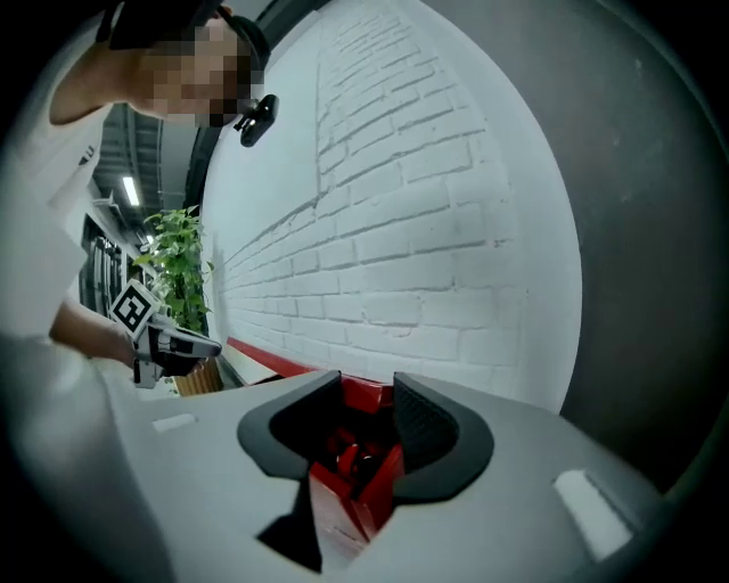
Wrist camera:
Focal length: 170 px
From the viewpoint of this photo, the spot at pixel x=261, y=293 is 64.5 cm away.
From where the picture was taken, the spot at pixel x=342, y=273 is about 37.8 cm away.
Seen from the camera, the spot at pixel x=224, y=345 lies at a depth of 135.7 cm.
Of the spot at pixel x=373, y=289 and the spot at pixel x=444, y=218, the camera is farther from the spot at pixel x=373, y=289.
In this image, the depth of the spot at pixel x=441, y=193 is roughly 24.2 cm.
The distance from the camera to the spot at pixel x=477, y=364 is 23.4 cm.
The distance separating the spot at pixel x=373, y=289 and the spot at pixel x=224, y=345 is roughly 180.6 cm.
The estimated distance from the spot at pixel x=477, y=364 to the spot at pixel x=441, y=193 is 28.1 cm.
